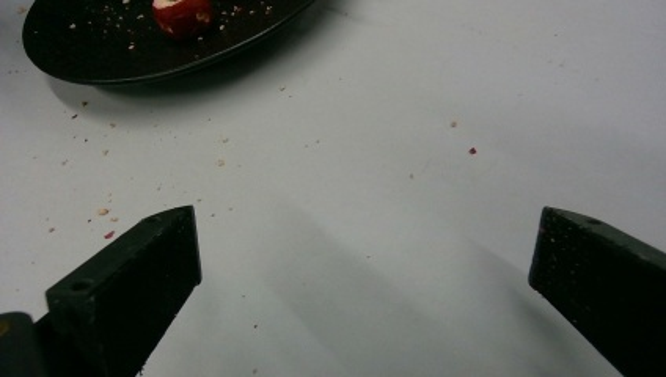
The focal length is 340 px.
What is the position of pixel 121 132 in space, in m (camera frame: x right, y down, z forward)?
(-0.109, -0.029, 0.176)

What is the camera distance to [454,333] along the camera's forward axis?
0.334ft

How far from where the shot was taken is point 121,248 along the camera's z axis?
65mm

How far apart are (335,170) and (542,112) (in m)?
0.088

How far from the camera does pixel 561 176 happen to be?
0.122 m

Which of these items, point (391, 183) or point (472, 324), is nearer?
point (472, 324)

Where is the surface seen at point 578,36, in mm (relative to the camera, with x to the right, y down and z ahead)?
(115, -71, 157)

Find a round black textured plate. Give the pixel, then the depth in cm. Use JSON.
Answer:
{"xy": [95, 63], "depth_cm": 18.2}

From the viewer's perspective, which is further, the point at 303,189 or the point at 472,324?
the point at 303,189

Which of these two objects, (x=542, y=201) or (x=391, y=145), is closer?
(x=542, y=201)

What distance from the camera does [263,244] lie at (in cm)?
12.9

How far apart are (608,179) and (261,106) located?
0.146 m

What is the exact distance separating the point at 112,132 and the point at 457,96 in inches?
6.81

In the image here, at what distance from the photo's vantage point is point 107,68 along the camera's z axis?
17.6cm

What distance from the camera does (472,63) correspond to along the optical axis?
0.160 metres

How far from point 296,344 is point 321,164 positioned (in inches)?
2.76

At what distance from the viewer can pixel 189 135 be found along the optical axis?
166mm

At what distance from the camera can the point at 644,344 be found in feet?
0.198
